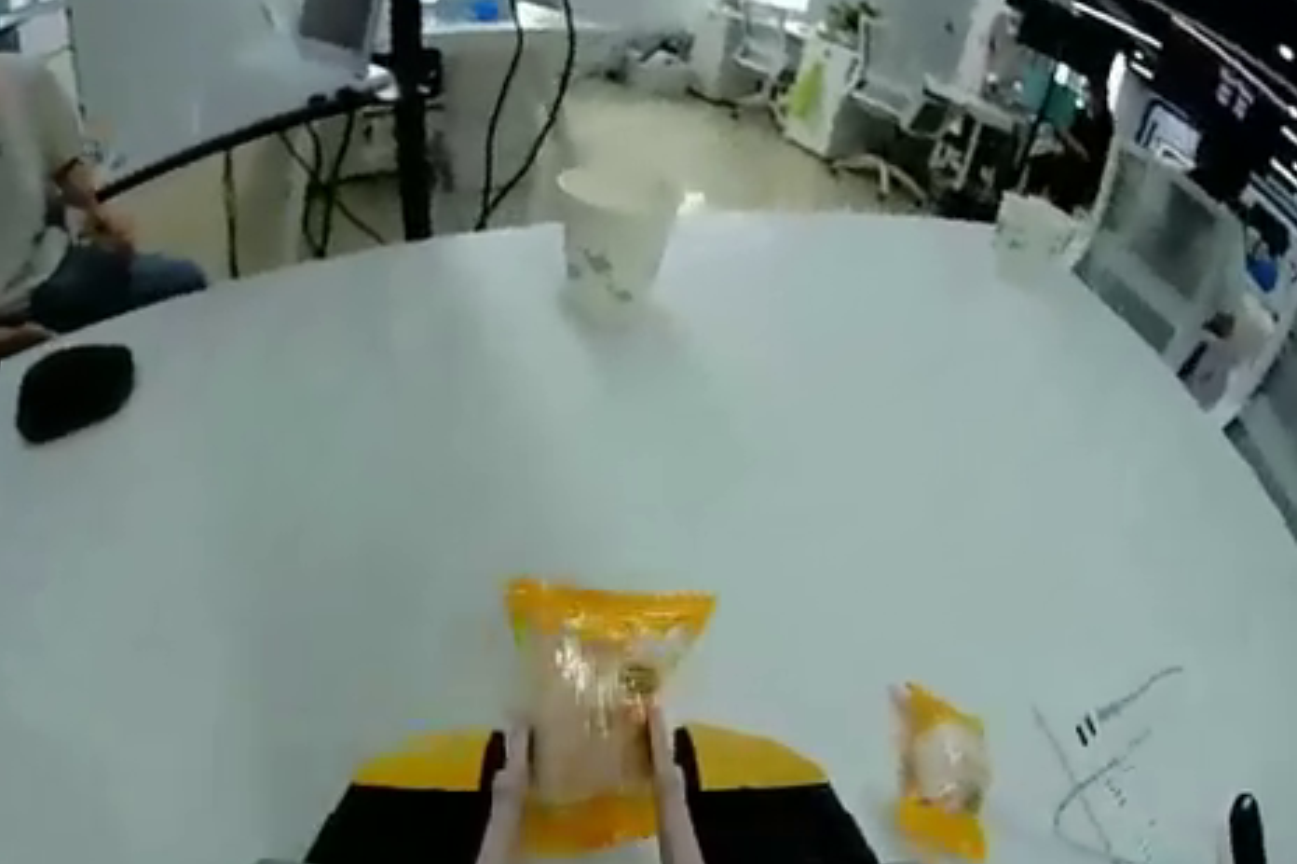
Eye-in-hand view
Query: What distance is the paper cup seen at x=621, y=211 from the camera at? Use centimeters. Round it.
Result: 31
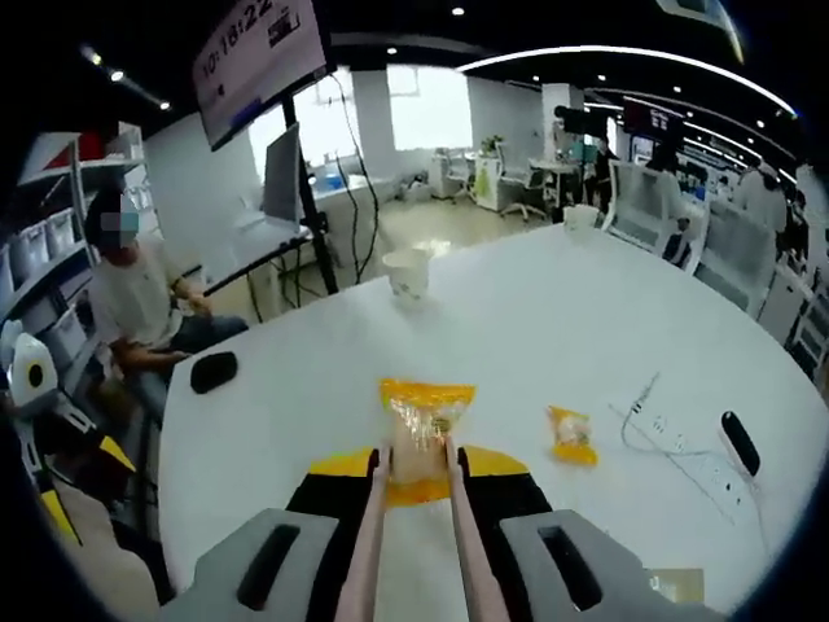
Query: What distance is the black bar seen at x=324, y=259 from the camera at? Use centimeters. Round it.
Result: 75
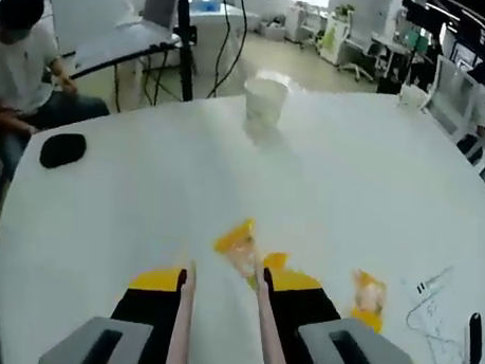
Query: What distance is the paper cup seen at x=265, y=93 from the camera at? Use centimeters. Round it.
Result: 34
